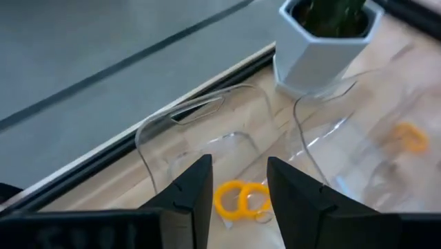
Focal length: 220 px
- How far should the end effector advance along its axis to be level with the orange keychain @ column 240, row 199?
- 6.5 inches.
